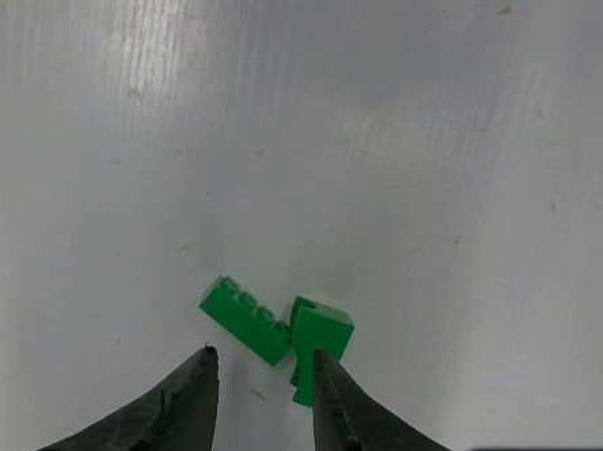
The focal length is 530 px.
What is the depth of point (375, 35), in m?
0.162
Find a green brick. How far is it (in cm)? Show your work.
Position in the image: (227, 304)
Edges: (209, 288), (287, 352)
Size in the image = √((287 − 209)² + (352 − 288)²) = 101 px
Physical size ≈ 3.2 cm
Distance from the camera = focal length × physical size ÷ size in the image = 530 × 3.2 ÷ 101 = 16.8 cm
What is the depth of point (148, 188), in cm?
17.1
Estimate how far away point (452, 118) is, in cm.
16.9
